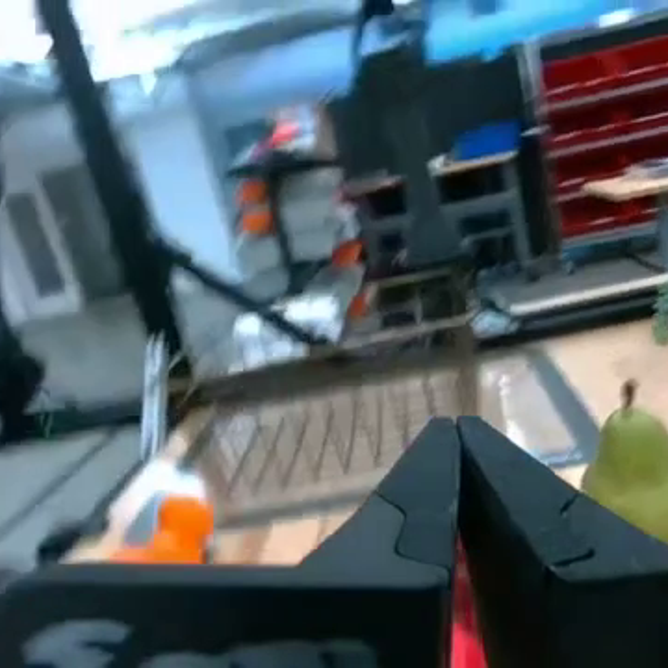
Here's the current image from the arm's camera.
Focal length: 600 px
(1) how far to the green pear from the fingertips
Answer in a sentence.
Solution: The distance separating the green pear from the fingertips is 25.4cm.
